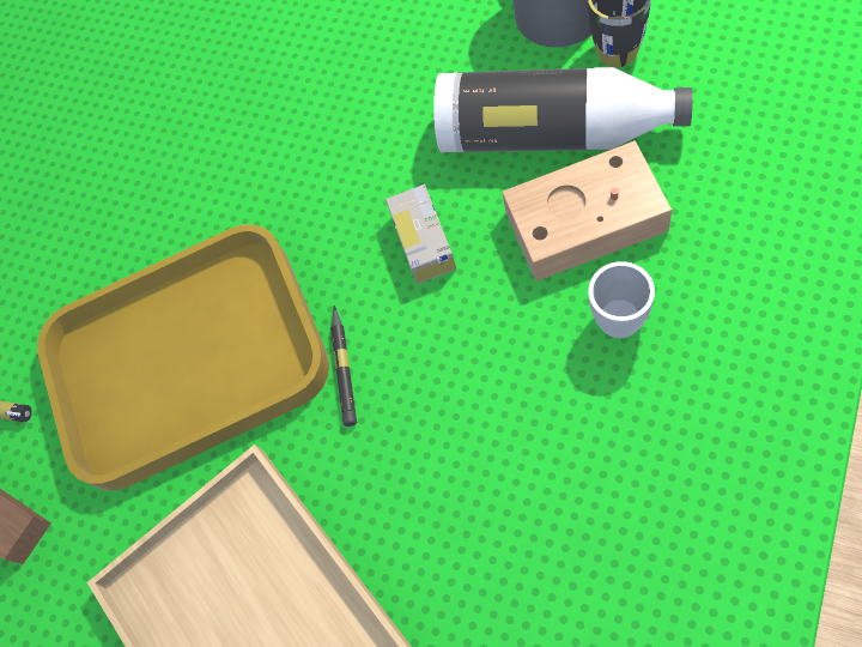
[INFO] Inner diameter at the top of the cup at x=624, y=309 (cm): 4.0
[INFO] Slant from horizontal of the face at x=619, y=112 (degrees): 47
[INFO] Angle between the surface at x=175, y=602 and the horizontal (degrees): 0
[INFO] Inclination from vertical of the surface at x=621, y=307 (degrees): 89
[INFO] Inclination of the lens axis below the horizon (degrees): 65
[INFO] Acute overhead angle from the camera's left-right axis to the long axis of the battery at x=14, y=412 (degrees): 11
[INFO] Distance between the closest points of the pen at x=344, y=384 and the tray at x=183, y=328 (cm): 0.6
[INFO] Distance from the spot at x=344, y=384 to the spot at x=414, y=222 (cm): 14.0
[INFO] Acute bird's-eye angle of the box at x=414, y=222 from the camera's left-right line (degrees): 71
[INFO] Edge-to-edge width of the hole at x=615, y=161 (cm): 1.1
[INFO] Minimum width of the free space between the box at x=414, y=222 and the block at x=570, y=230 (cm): 5.4
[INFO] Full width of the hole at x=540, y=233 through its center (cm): 1.2
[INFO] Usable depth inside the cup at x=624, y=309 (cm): 4.7
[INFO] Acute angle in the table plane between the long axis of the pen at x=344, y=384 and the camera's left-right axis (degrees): 81
